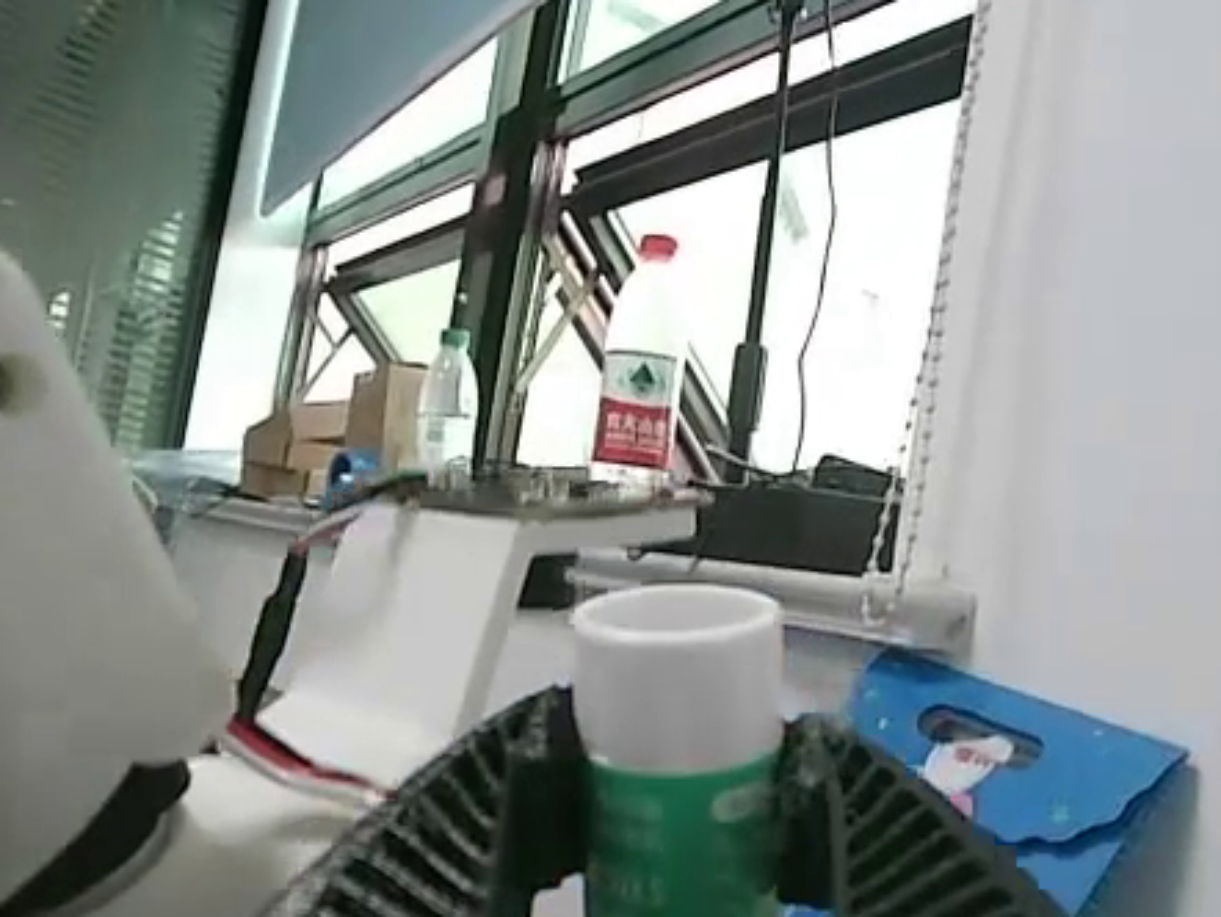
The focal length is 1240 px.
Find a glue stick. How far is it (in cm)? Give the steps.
Position in the image: (678, 658)
Edges: (585, 870), (773, 869)
Span in pixels = sqrt((773 - 585)^2 + (870 - 869)^2) = 188 px
Actual span: about 1.9 cm
Depth = focal length * actual span / span in pixels = 1240 * 1.9 / 188 = 12.5 cm
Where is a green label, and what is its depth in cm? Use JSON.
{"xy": [683, 904], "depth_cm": 12.3}
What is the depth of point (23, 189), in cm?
252.7
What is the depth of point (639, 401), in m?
1.05
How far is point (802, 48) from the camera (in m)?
1.32
